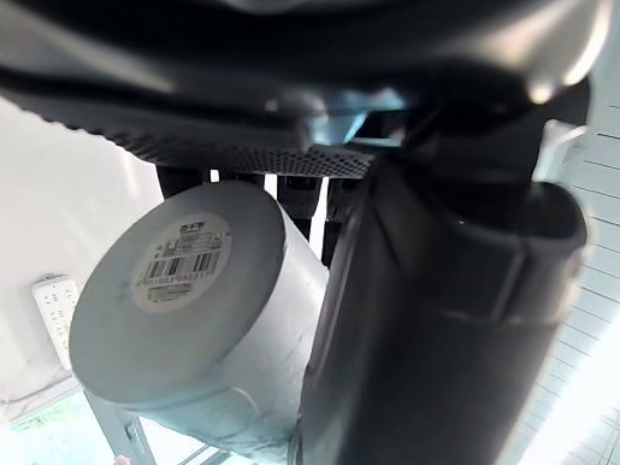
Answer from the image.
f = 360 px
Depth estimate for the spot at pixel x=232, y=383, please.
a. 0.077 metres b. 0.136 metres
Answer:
a.
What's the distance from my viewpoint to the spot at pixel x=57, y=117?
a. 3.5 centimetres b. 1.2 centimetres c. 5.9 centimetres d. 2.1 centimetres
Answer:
c.
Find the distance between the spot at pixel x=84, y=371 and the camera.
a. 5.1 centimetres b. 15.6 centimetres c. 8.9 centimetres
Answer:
c.
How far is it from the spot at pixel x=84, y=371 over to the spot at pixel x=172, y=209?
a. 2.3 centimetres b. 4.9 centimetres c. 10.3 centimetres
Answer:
b.
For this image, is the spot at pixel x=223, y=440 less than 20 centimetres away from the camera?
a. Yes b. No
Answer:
a.
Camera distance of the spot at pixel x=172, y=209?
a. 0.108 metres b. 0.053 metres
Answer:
a.
